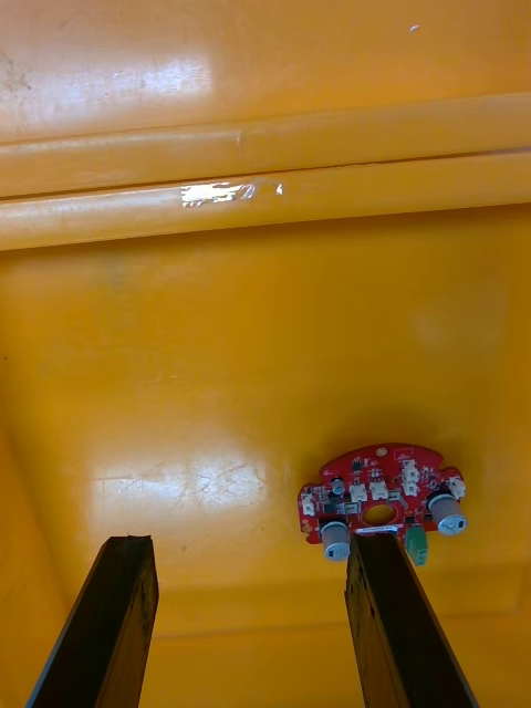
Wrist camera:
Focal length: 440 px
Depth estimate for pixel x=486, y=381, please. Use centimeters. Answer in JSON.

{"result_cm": 22.6}

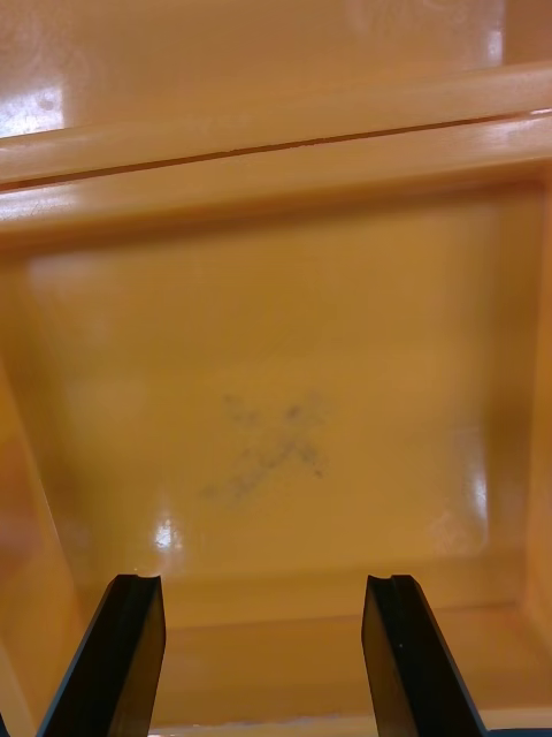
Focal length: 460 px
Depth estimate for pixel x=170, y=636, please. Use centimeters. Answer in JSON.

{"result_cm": 31.0}

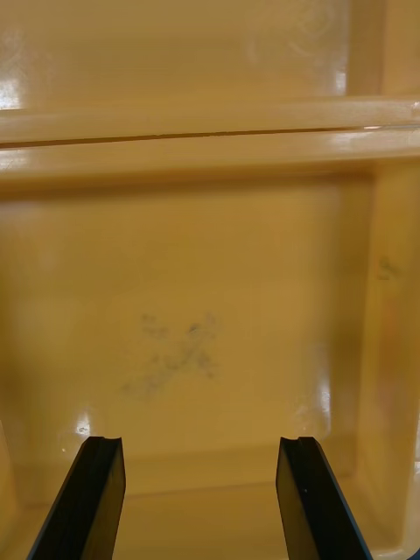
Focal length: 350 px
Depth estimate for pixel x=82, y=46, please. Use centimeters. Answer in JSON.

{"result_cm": 21.6}

